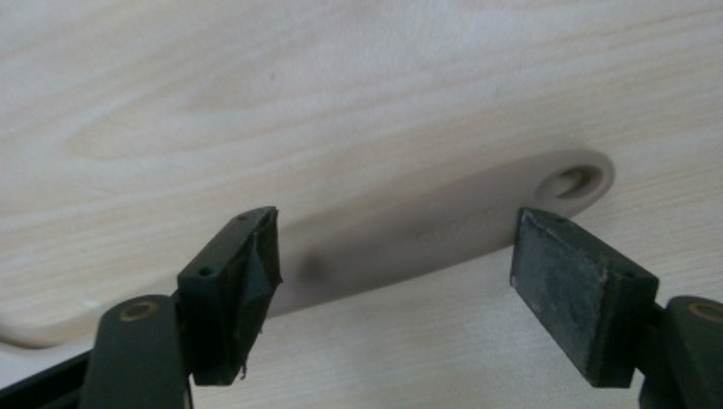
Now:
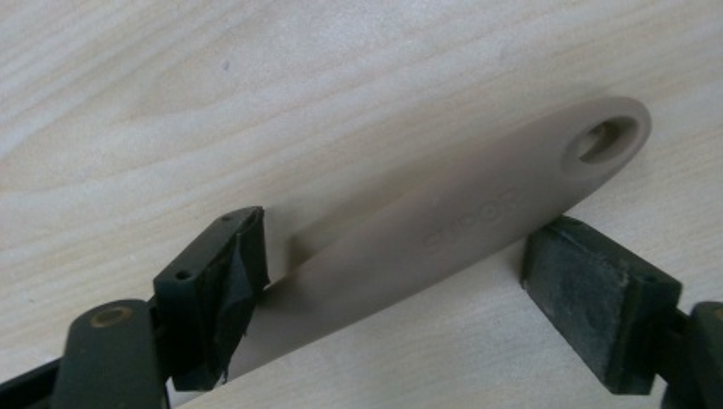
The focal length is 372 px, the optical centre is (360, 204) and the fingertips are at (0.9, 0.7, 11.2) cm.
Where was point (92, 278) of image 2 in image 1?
[136, 237]
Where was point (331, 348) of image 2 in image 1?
[327, 322]
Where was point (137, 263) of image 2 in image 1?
[175, 229]
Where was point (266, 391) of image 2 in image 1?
[266, 353]
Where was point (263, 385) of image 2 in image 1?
[265, 349]
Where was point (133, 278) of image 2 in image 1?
[170, 242]
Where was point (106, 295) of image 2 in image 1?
[145, 254]
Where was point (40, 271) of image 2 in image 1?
[93, 226]
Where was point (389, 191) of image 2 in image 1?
[393, 194]
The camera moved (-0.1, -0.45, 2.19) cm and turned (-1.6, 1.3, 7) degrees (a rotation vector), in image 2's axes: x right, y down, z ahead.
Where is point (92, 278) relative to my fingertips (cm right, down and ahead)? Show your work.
Match in image 1: (136, 237)
Lens distortion: small
Without the rotation = (136, 237) rotated by (1.6, -1.3, -7) degrees = (130, 255)
Shift in x = 130 - 92 = 38 px
Pixels from centre = 130 - 360 = -230 px
Depth = (focal length * move right - pixels from centre * move ahead) / shift = (372 * (-0.1) - (-230) * 2.19) / 38 = (-37.2 - (-503.7)) / 38 = 466.5 / 38 = 12.3 cm
Right of the camera = (x - centre x) * depth / focal length = (92 - 360) * 12.3 / 372 = -8.9 cm
Down from the camera = (y - centre y) * depth / focal length = (278 - 204) * 12.3 / 372 = 2.4 cm
Offset = (right, down, depth) - fingertips = (-8.9, 2.4, 12.3) - (0.9, 0.7, 11.2) = (-9.8, 1.7, 1.1) cm
Would the fingertips close on that exact spot? no
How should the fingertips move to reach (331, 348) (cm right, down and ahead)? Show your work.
Match in image 1: (327, 322)
Lens distortion: small
Without the rotation = (327, 322) rotated by (1.6, -1.3, -7) degrees = (333, 315)
Shift in y = 315 - 348 = -33 px
Pixels from centre = 315 - 204 = 111 px
Depth = (focal length * move down - pixels from centre * move ahead) / shift = (372 * (-0.45) - 111 * 2.19) / (-33) = (-167.4 - 243.09) / (-33) = -410.49 / (-33) = 12.4 cm
Right of the camera = (x - centre x) * depth / focal length = (331 - 360) * 12.4 / 372 = -1.0 cm
Down from the camera = (y - centre y) * depth / focal length = (348 - 204) * 12.4 / 372 = 4.8 cm
Offset = (right, down, depth) - fingertips = (-1.0, 4.8, 12.4) - (0.9, 0.7, 11.2) = (-1.9, 4.1, 1.2) cm
Would the fingertips close on that exact spot? no
